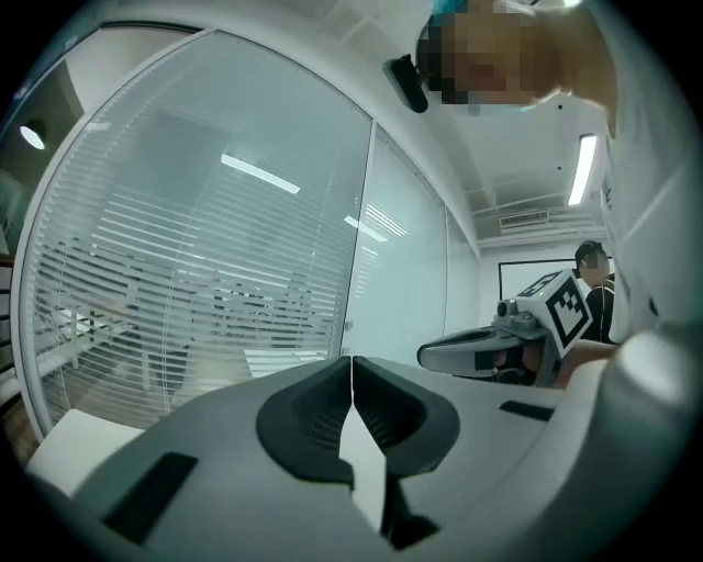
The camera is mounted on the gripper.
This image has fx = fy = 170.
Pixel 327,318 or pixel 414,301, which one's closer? pixel 327,318
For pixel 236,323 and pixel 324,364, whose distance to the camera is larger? pixel 236,323
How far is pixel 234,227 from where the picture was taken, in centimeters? 41.6 centimetres
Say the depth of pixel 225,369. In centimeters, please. 37.1 centimetres
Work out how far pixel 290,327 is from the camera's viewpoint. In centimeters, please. 52.0 centimetres
